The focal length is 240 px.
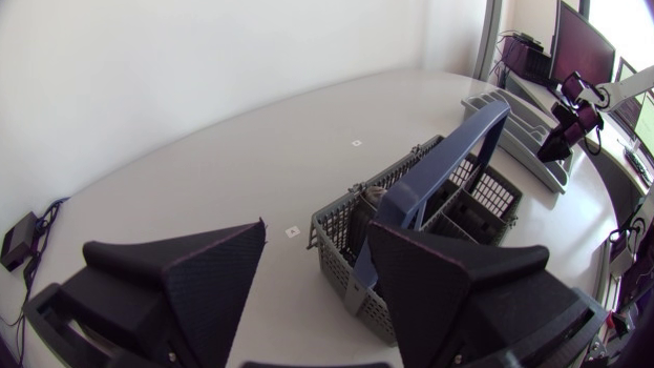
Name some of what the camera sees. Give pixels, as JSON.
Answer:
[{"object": "basket", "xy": [341, 241]}]

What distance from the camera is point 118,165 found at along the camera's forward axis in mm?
433

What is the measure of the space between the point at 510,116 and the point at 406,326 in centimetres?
76.3

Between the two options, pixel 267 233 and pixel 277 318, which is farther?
pixel 267 233

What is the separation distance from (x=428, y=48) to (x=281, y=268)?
100.8 cm

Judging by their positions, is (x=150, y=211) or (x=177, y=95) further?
(x=177, y=95)

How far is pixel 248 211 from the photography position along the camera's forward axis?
0.361 metres

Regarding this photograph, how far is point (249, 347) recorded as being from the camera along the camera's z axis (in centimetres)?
22.1

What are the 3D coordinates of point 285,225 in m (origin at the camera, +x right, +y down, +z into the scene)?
(-0.061, 0.062, 0.344)

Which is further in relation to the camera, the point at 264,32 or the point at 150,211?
the point at 264,32

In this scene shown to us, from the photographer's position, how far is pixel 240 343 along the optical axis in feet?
0.732

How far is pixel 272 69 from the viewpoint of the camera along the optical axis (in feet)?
1.820

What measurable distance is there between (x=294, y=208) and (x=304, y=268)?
102 mm

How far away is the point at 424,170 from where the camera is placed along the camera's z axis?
0.123 metres

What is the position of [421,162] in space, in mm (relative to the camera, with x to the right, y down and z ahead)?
(54, -12, 128)

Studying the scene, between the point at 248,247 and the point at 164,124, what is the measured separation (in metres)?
0.549

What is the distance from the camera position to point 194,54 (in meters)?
0.411

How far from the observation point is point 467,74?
1.162 metres
